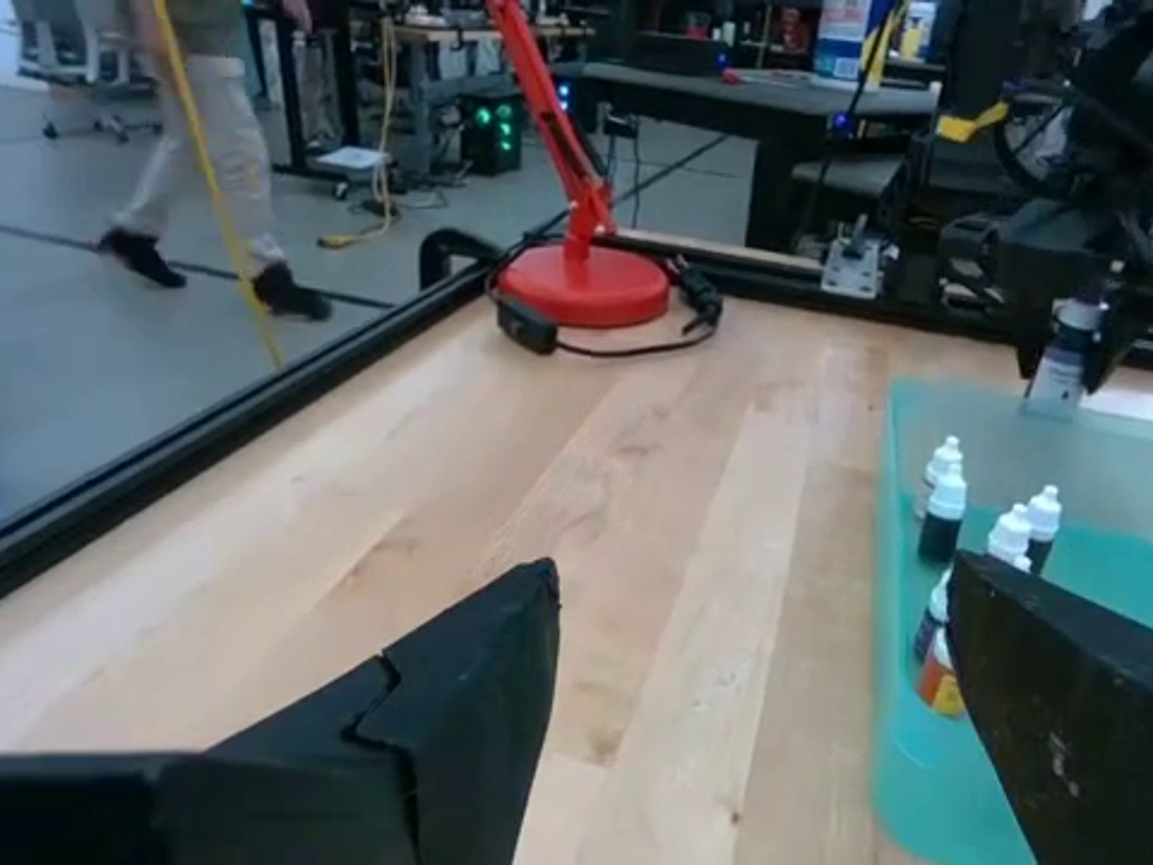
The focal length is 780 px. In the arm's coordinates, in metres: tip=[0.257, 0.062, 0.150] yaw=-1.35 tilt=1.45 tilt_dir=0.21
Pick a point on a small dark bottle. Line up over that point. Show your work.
Small dark bottle: pixel (947, 500)
Spot straight below the gripper: below the picture
Error right in the picture ~ 0.136 m
Error up in the picture ~ 0.235 m
Picture right, in the arm's axes = (cos(yaw), sin(yaw)) = (cos(-1.35), sin(-1.35)) = (0.219, -0.976)
Picture up, in the arm's axes = (-sin(yaw), cos(yaw)) = (0.976, 0.219)
Move = error right * picture right + error up * picture up = 0.136 * (0.219, -0.976) + 0.235 * (0.976, 0.219) = (0.259, -0.081) m
Target = tip + move = (0.257, 0.062) + (0.259, -0.081) = (0.516, -0.019) m
Distance to move = sqrt(0.259**2 + (-0.081)**2) = 0.271 m
Already lined up (within 0.02 m)? 0.271 >= 0.02, so no
